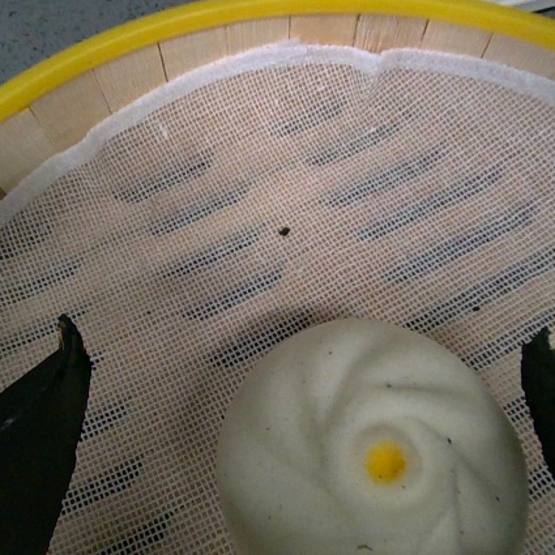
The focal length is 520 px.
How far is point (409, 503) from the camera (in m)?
0.076
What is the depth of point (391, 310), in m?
0.129
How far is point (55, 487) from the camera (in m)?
0.085
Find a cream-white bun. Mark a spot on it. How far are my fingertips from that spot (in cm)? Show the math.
Where the fingertips would meet: pixel (298, 359), depth ≈ 10.2 cm
Cream-white bun: pixel (371, 456), depth ≈ 7.9 cm
Forward = object depth - fingertip depth = 7.9 - 10.2 = -2.3 cm
Right of the fingertips ≈ 0.9 cm
Down from the fingertips ≈ 1.0 cm
Straight-line distance = sqrt(forward^2 + right^2 + down^2) = sqrt((-2.3)^2 + 0.9^2 + 1.0^2) = 2.7 cm
